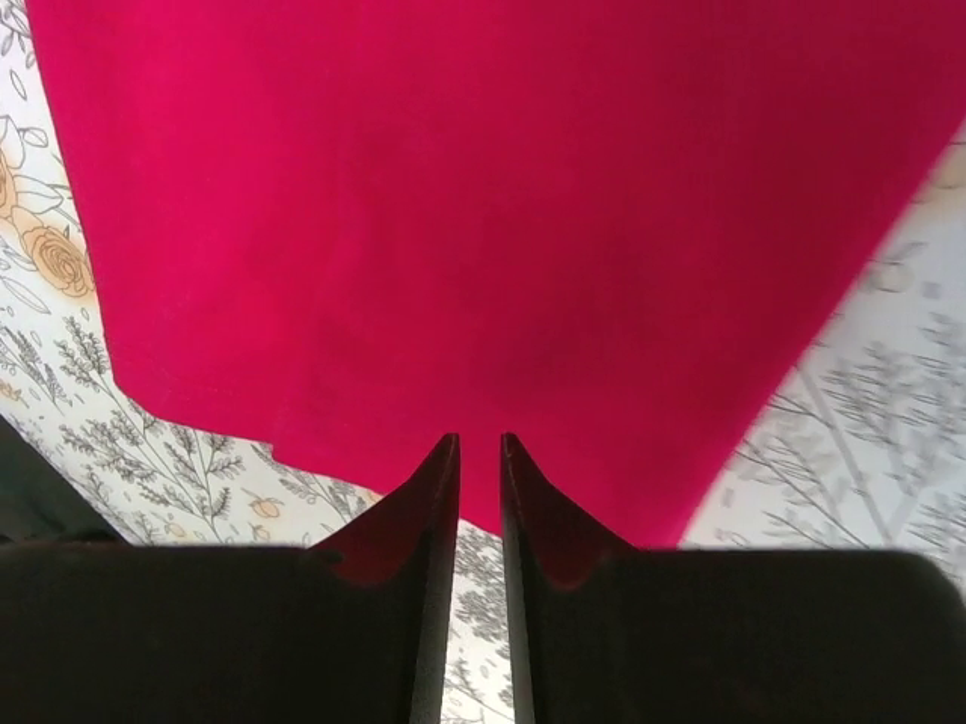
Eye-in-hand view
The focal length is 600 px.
- the floral cloth @ (853, 456) side relative to gripper (left/right): right
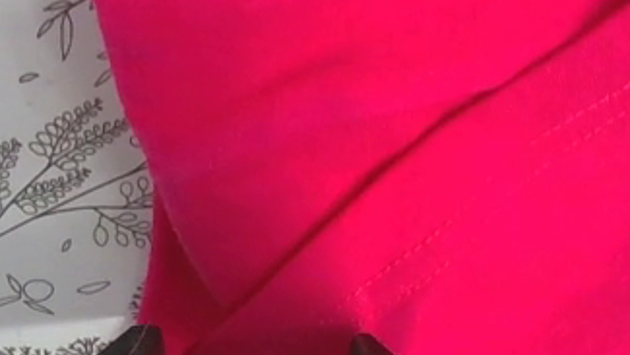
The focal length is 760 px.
- the red cloth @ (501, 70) side relative to gripper (left/right): right
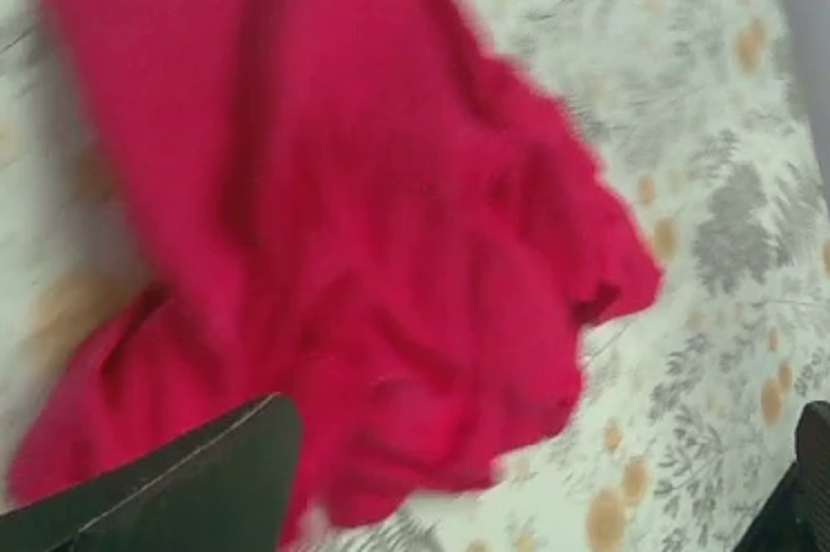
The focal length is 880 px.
- the red cloth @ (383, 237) side relative to gripper (left/right): left
